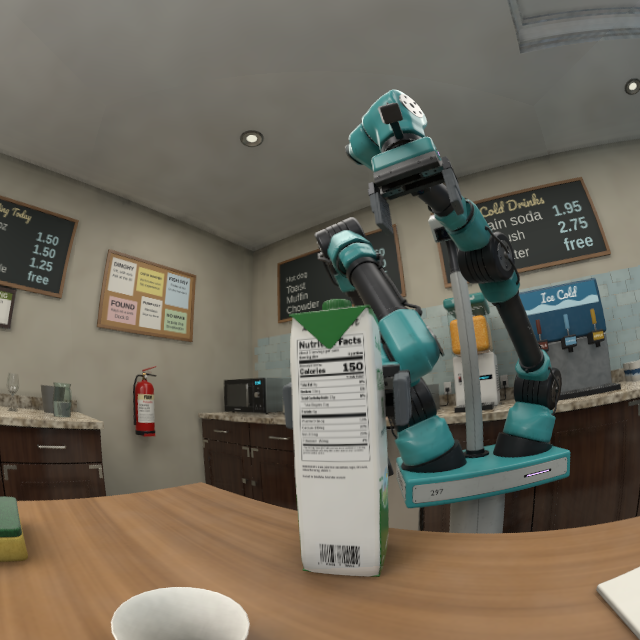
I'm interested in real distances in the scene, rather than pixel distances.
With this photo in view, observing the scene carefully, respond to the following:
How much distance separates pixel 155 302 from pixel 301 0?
2.252m

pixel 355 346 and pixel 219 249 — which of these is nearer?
pixel 355 346

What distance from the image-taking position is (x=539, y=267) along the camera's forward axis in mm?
1716

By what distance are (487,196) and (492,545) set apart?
93.78 inches

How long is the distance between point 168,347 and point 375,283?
227.0 centimetres

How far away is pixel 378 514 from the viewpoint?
204 millimetres

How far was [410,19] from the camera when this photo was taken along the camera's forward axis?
36.97 inches

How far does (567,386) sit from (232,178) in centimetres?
254.5

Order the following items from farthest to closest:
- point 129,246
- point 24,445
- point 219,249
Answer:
point 219,249 → point 129,246 → point 24,445

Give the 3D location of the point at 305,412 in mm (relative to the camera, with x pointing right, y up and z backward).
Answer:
(-11, -71, -235)

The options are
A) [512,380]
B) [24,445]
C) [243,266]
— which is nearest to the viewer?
[24,445]

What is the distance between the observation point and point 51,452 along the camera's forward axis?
100.0cm

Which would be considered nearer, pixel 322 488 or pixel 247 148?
pixel 322 488

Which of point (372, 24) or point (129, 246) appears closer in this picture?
point (372, 24)

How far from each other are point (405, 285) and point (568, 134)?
5.724 feet

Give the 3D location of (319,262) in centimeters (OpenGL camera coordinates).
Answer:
(-0.4, 51.2, -278.9)

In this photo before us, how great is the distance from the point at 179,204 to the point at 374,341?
263.5 centimetres

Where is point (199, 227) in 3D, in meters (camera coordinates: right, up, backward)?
(-1.141, 0.876, -2.764)

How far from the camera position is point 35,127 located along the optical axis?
1.151m

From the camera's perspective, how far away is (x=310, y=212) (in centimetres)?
267.5

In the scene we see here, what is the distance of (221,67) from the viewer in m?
1.187

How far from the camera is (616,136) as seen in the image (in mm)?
1318

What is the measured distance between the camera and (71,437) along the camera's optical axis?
1.108m
